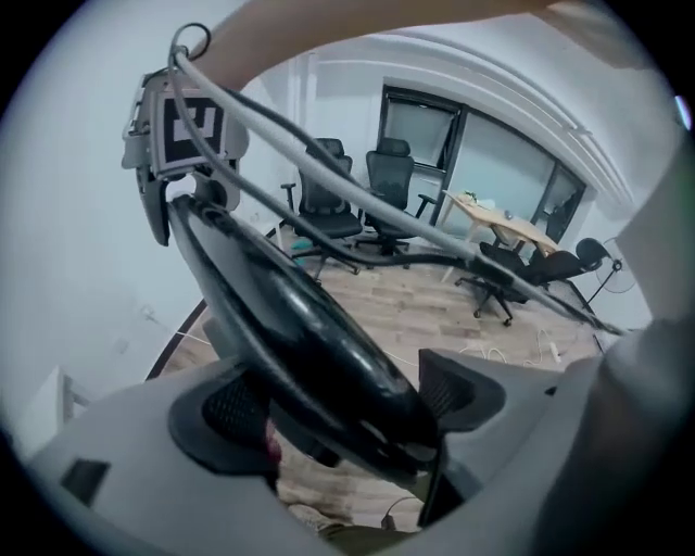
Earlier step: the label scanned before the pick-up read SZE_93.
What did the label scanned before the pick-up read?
It read SZE_93.

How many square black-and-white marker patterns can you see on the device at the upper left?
There is one square black-and-white marker pattern visible.

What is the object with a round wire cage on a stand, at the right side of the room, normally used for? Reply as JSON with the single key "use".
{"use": "blowing air to cool people or a room"}

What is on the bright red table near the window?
The table near the window isn't bright red; it has a light wood-coloured top.

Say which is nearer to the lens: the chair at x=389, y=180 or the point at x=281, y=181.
The chair at x=389, y=180.

